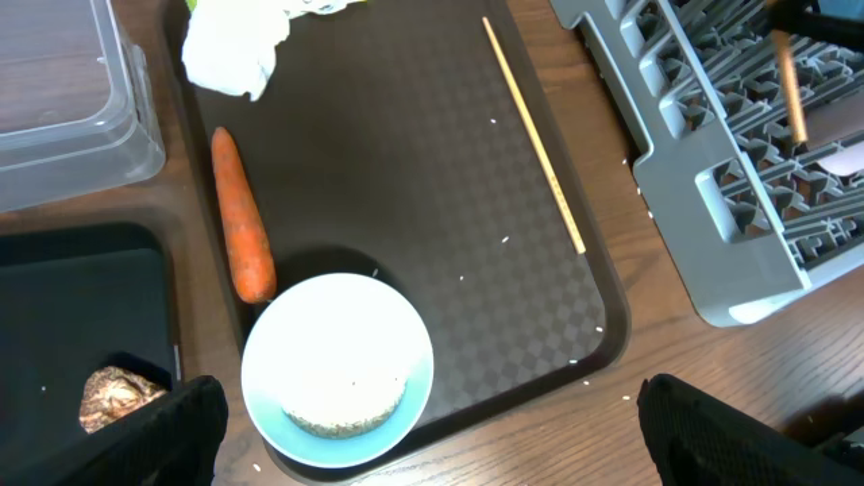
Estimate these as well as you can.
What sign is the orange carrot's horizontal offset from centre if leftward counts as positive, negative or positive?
positive
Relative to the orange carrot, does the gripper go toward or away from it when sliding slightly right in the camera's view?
away from
